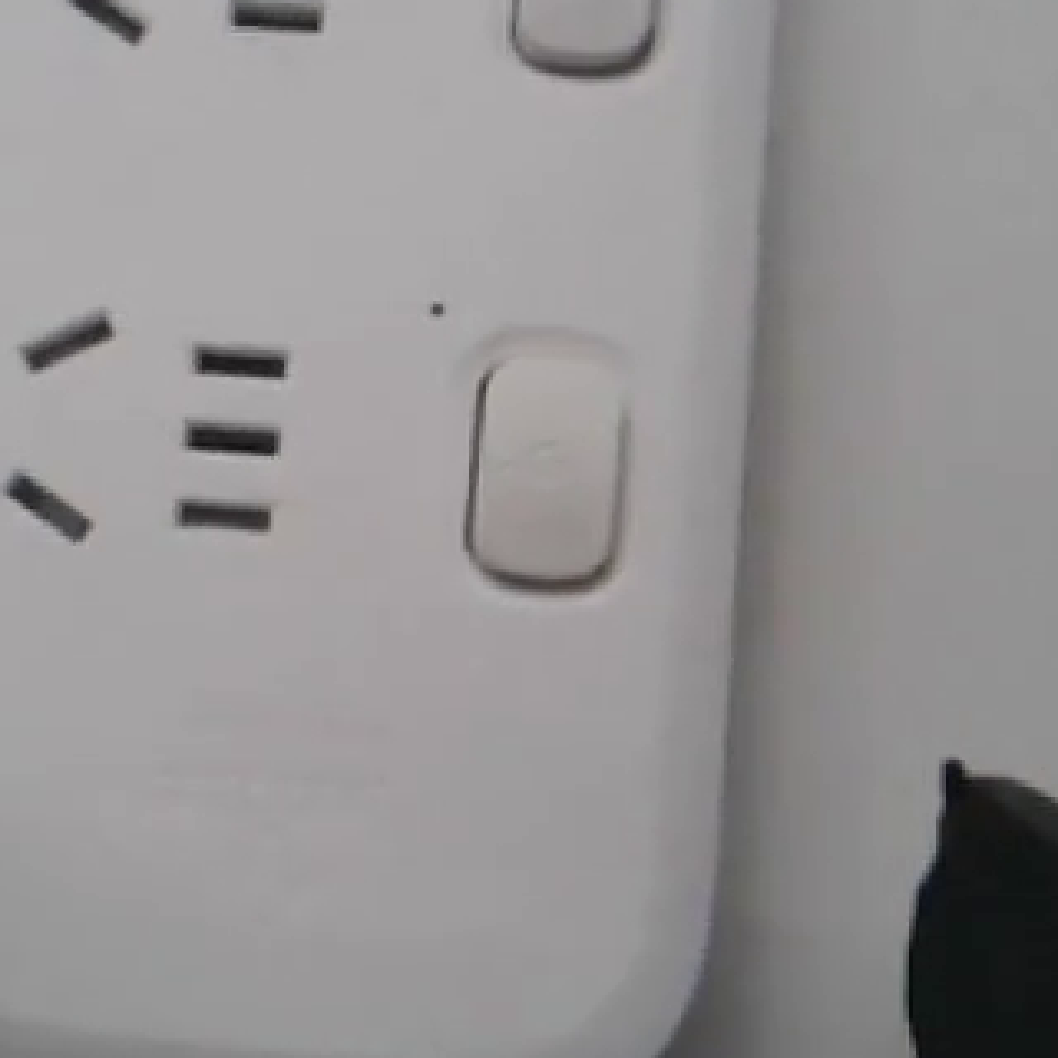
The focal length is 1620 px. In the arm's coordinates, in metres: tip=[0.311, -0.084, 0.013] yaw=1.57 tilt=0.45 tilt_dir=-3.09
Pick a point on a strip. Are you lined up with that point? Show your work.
Strip: at (302, 672)
Spot straight below the gripper: (381, 960)
Gap right in the image ≈ -0.007 m
Gap up in the image ≈ 0.021 m
Image right, in the arm's axes = (cos(yaw), sin(yaw)) = (cos(1.57), sin(1.57)) = (0.001, 1.000)
Image up, in the arm's axes = (-sin(yaw), cos(yaw)) = (-1.000, 0.001)
Move = gap right × image right + gap up × image up = -0.007 × (0.001, 1.000) + 0.021 × (-1.000, 0.001) = (-0.021, -0.007) m
New position = tip + move = (0.311, -0.084) + (-0.021, -0.007) = (0.290, -0.091) m
Distance to move = √((-0.021)² + (-0.007)²) = 0.022 m
Lined up (within 0.02 m)? 0.022 ≥ 0.02, so no
